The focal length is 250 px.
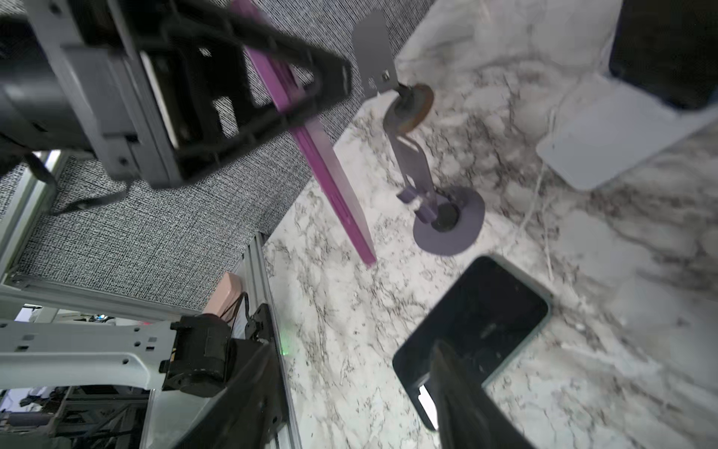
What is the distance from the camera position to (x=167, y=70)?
0.287 feet

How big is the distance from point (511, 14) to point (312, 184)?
424 millimetres

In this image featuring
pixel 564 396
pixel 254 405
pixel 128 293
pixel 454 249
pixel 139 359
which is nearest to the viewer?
pixel 254 405

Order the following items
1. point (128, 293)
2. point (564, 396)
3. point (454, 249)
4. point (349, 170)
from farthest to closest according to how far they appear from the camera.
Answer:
1. point (128, 293)
2. point (349, 170)
3. point (454, 249)
4. point (564, 396)

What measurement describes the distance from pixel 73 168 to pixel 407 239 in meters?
0.609

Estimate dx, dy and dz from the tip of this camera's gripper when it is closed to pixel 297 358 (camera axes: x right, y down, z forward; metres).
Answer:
(-0.075, 0.151, 0.282)

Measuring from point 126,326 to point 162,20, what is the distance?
14.12 inches

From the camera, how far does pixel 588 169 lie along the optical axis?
0.213m

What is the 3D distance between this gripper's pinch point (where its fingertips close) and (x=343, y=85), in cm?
10.2

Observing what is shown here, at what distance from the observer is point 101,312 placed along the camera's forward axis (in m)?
0.556

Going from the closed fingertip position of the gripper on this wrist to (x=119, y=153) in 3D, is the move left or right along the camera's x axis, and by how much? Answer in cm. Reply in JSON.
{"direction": "left", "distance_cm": 8.8}

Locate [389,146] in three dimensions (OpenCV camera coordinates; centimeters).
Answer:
(6.8, -10.9, 42.5)

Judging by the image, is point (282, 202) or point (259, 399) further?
point (282, 202)

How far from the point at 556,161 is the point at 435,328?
7.33 inches

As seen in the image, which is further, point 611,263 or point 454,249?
point 454,249

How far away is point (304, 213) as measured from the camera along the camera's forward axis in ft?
1.749

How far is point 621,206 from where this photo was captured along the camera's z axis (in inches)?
7.68

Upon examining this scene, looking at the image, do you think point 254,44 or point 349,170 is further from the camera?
point 349,170

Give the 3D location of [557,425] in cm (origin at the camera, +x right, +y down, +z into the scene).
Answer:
(14.4, 13.6, 17.3)

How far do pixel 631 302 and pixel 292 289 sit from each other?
41.5cm

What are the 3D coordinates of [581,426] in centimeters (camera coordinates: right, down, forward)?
(15.4, 13.1, 16.6)

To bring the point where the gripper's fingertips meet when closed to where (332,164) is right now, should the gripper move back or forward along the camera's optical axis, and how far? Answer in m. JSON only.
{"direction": "forward", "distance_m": 0.048}

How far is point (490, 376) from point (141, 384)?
386mm

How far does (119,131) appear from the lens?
94mm

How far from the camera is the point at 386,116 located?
45.3 cm

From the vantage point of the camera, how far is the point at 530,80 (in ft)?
0.954

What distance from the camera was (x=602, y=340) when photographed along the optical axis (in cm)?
17.4
